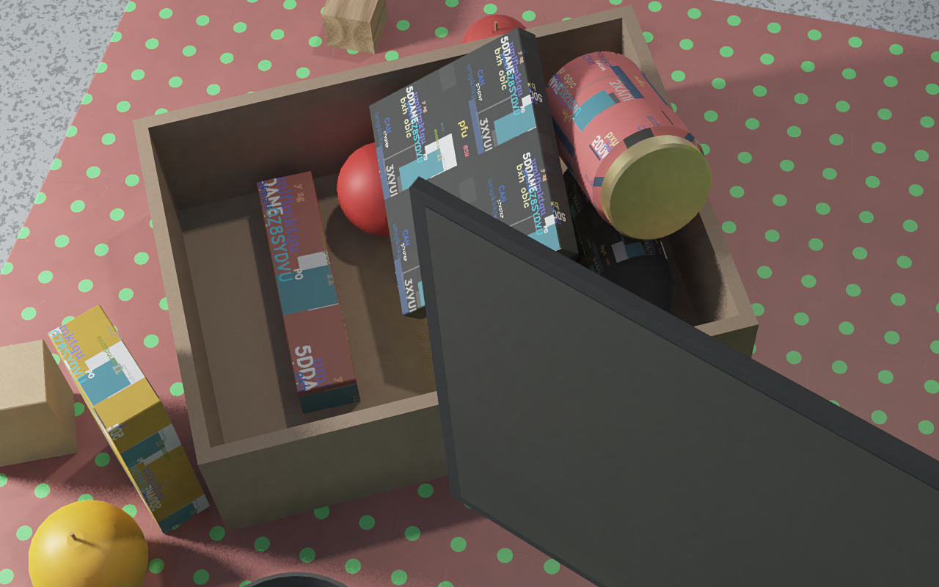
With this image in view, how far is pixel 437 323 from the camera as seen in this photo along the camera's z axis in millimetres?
889

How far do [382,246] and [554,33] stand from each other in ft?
0.722

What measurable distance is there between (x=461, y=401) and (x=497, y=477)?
8.3 cm

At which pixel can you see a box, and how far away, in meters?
(474,150), 1.211 meters

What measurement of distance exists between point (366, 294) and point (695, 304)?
0.853ft

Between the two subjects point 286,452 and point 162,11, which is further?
point 162,11

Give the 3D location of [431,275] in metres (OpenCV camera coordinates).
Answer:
(-0.019, -0.009, 0.844)

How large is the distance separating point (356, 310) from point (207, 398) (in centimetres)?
16.2

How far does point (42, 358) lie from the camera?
1.204 m

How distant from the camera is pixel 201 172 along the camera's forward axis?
133.0 cm

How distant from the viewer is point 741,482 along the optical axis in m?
0.813

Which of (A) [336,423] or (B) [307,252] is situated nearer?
(A) [336,423]

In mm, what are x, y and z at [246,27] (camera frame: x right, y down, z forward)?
(-197, -236, 1465)

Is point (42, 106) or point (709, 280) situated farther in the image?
point (42, 106)

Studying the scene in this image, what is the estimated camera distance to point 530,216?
1.169 meters

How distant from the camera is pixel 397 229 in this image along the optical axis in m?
1.247

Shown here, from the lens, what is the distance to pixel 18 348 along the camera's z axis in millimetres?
1209

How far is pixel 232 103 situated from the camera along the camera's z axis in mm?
1273
